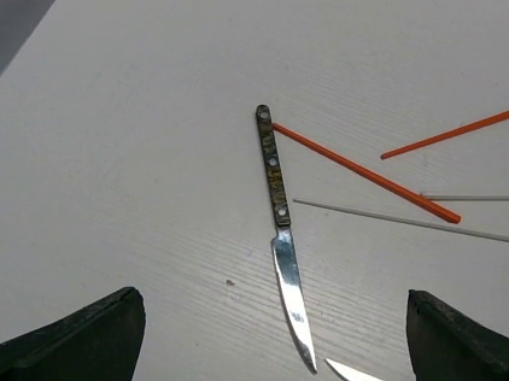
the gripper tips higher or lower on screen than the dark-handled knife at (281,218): lower
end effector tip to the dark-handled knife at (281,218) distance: 0.249 metres
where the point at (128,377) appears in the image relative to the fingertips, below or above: below
